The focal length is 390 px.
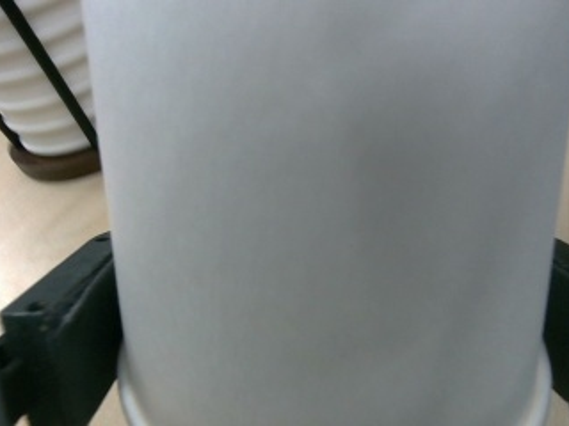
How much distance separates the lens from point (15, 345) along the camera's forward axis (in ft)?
0.199

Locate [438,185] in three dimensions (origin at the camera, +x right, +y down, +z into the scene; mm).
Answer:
(19, -3, 48)

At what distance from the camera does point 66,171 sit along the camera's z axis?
0.754 ft

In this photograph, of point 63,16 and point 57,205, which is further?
point 57,205

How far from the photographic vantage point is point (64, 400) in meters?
0.063

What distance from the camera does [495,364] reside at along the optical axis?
58 mm

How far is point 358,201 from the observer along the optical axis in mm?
47

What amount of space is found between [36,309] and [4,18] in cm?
18.0

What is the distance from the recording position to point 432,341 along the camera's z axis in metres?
0.053

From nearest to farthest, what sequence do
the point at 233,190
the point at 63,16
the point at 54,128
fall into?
the point at 233,190 → the point at 63,16 → the point at 54,128

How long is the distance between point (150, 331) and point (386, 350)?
3.6 cm

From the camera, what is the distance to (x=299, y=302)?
51mm

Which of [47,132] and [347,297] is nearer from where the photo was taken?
[347,297]

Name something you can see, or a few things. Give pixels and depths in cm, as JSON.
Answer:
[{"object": "cup wall", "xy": [336, 205], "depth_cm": 4.7}]

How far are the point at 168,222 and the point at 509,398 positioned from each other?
0.196 feet

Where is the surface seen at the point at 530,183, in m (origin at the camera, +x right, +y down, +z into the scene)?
(0.034, -0.004, 0.053)

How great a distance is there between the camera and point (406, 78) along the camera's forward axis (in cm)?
4.4
